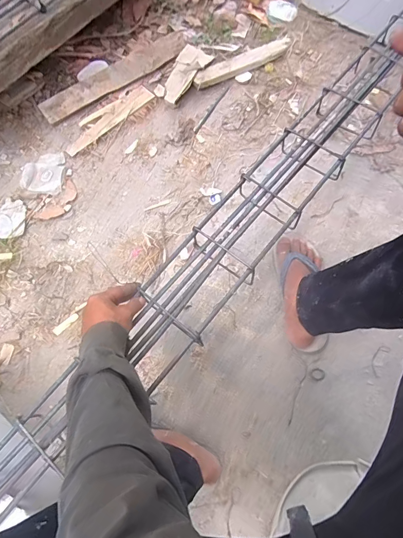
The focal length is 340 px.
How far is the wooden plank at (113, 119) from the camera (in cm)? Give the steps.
Endpoints: (66, 150), (147, 89)
Actual span ≈ 29.6 cm
Apparent span = √((147 − 66)² + (150 − 89)²) = 101 px
Depth = focal length × actual span ÷ apparent span = 340 × 29.6 ÷ 101 = 99.6 cm
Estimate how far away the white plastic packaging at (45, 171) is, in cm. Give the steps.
Endpoints: (21, 173), (64, 173)
Actual span ≈ 11.6 cm
Apparent span = 64 − 21 = 43 px
Depth = focal length × actual span ÷ apparent span = 340 × 11.6 ÷ 43 = 91.7 cm
